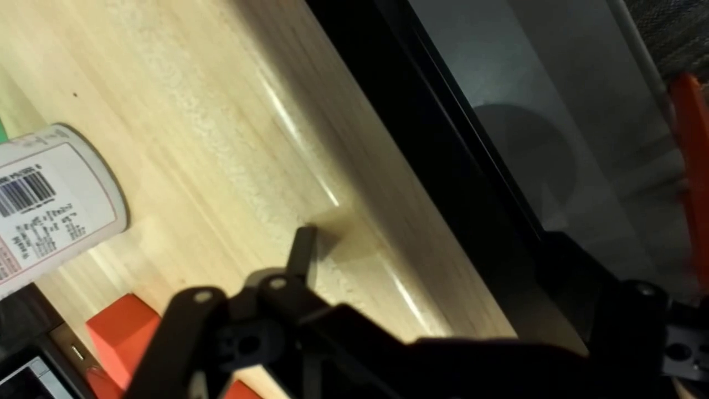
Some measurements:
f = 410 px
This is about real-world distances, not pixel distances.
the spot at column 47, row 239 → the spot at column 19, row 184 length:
1 inch
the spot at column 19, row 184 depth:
7 inches
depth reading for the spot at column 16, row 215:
7 inches
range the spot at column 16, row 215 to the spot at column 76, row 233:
1 inch
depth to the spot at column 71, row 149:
8 inches
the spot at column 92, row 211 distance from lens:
8 inches
